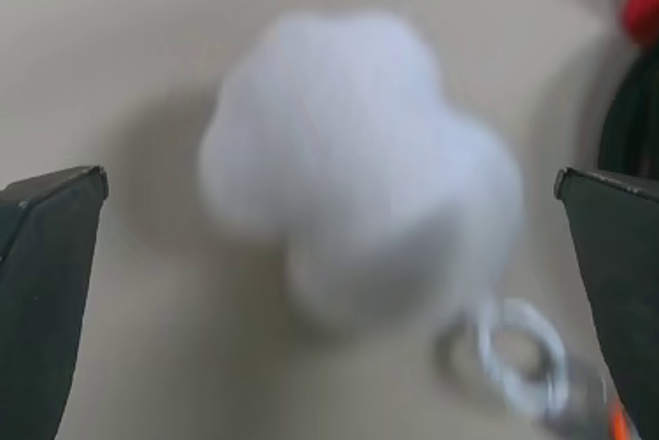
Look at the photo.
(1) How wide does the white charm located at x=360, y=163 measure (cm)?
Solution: 4.2
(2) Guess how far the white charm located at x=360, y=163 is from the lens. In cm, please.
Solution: 11.6
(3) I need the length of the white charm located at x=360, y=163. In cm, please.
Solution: 6.6
